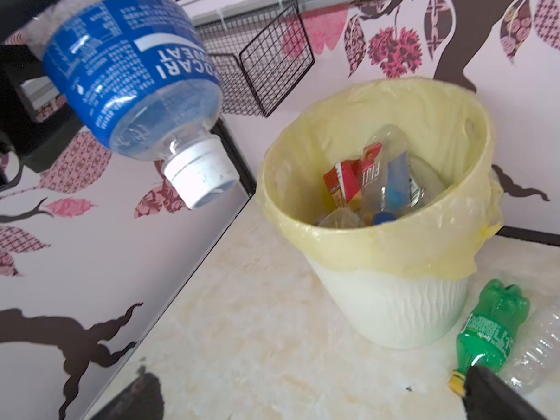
### If a robot sorting these two by position mixed up its rule and ordered them left-to-right instead of right-to-left, which comes first, the green bottle at (484,341) or the blue label at (128,48)?
the blue label

### Suppose the lens is sharp at the distance of the green bottle at (484,341). Is the white cap at (200,171) blurry from being in front of the focus or behind the focus?
in front of the focus

### The blue label at (128,48) would vanish from the frame earliest under a pan in which direction, right or left?
right

### As the wrist camera sees it, which direction, right or left, brings the gripper toward contact with the green bottle at (484,341)?
right

### If this photo were flipped top to bottom, which half would the part of the bin at (395,270) appear in, left or right?
right

### Treating the picture as a map oriented with north at the top, which is further south: the white cap at (200,171) or the blue label at (128,48)?
the white cap

